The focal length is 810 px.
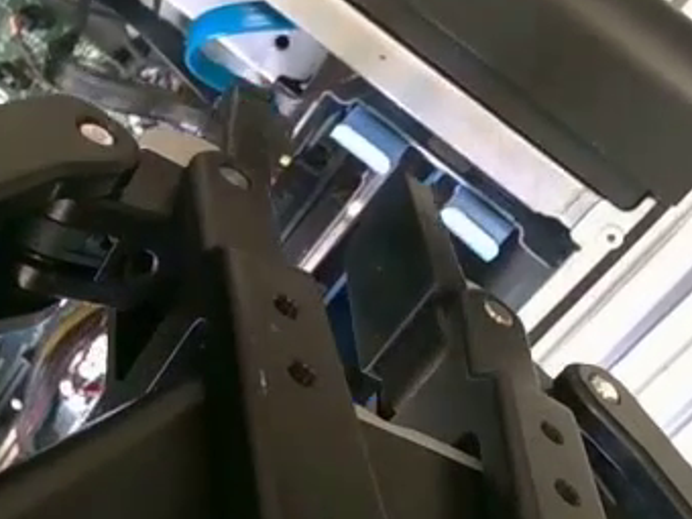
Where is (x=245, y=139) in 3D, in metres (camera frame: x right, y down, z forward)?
(-0.017, -0.020, 0.135)

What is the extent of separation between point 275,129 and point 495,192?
2.46 inches

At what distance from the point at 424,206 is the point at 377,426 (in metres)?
0.065

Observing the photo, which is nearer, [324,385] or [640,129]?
[324,385]

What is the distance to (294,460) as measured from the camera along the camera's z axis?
7.4cm

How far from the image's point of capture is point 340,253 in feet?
0.693

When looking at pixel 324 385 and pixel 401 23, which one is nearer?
pixel 324 385

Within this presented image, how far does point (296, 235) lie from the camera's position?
8.18 inches

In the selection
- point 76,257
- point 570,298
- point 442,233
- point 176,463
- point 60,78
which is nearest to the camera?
point 176,463

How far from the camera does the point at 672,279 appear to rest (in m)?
0.347

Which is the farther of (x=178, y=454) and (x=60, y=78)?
(x=60, y=78)

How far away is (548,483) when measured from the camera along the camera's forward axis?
90 mm

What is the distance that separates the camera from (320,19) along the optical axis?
0.556 feet

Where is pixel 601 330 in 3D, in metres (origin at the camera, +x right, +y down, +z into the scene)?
(0.111, 0.031, 0.363)

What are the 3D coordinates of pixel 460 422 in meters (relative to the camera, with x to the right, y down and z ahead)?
(0.015, 0.021, 0.107)

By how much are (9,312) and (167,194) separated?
0.028 m

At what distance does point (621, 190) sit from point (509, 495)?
0.095 meters

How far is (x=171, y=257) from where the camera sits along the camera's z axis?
0.374 ft

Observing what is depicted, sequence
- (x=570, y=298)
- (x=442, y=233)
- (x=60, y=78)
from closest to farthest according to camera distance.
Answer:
1. (x=442, y=233)
2. (x=570, y=298)
3. (x=60, y=78)

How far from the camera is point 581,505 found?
8.9 centimetres

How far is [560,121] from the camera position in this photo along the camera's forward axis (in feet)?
0.539

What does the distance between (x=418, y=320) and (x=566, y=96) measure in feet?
0.199
